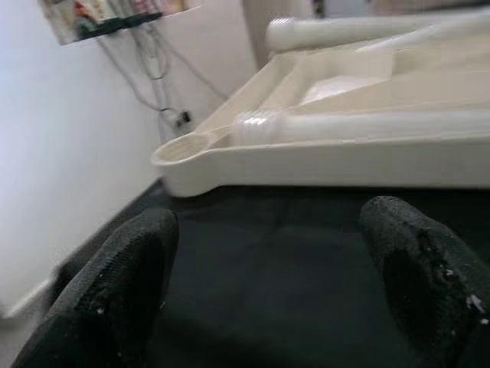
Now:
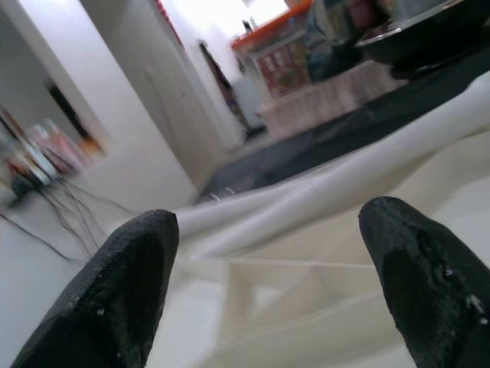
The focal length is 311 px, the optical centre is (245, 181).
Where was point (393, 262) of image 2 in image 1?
on the gripper
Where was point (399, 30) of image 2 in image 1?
out of view
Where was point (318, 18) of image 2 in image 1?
out of view
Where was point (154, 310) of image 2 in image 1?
on the gripper
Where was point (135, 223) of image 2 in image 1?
on the gripper
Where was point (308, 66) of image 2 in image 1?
out of view
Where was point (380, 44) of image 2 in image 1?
out of view
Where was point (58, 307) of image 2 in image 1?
on the gripper
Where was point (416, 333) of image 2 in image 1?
on the gripper
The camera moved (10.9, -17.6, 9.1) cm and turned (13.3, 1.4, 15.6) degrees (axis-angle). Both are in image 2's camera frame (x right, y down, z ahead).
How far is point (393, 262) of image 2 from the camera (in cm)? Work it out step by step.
Match in image 1: it moves with the camera, so can't triangulate
Estimated depth ≈ 8.1 cm
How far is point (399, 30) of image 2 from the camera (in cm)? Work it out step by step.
Match in image 1: out of view, so can't triangulate
Estimated depth ≈ 73.0 cm
